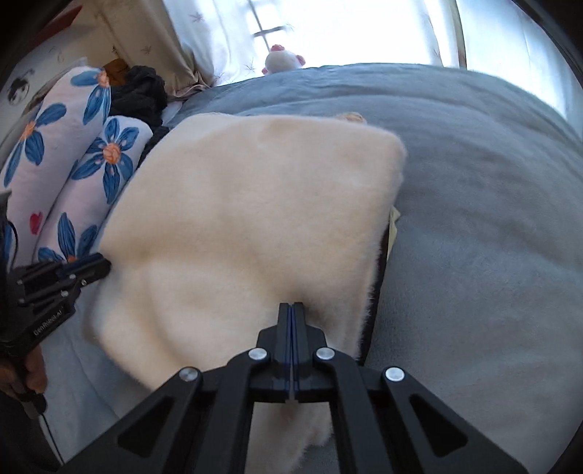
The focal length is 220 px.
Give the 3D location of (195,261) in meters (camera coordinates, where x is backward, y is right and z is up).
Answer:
(-0.144, -0.067, -0.007)

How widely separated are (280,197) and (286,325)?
0.085 meters

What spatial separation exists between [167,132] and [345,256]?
0.788m

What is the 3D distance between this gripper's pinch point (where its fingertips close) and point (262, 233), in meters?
0.052

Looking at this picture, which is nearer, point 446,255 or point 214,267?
point 214,267

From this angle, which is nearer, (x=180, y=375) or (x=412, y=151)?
(x=180, y=375)

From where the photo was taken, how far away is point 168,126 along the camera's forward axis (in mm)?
663

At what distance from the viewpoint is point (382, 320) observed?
0.547ft

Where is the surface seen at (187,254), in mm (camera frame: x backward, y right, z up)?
(-147, -75, -2)

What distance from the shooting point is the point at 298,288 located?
11.8 cm

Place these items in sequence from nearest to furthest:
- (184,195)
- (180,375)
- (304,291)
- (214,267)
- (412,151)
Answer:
(180,375)
(304,291)
(214,267)
(184,195)
(412,151)

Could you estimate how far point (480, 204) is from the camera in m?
0.183

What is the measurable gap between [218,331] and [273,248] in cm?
5.9

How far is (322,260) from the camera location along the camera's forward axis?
0.388ft

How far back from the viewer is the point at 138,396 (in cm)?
18.0

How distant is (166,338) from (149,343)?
2.1cm

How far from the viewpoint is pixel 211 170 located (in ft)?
0.578

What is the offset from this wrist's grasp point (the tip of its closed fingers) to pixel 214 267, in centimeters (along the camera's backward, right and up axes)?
(-1.0, -5.2, 2.6)

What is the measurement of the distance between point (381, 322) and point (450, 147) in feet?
0.845

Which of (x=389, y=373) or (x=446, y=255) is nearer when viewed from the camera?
(x=389, y=373)

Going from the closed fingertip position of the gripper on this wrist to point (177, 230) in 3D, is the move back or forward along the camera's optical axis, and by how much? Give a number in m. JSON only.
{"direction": "forward", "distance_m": 0.025}

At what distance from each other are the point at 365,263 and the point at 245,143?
0.497 feet

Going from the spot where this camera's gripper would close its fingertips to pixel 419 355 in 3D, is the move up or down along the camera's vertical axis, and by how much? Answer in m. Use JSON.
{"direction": "down", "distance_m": 0.046}

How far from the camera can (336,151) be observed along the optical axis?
0.148 metres

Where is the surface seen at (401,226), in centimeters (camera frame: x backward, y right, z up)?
(-20.3, 10.9, 2.5)

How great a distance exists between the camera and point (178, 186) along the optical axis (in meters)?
0.172

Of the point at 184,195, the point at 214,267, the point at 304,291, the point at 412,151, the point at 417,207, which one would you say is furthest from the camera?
the point at 412,151
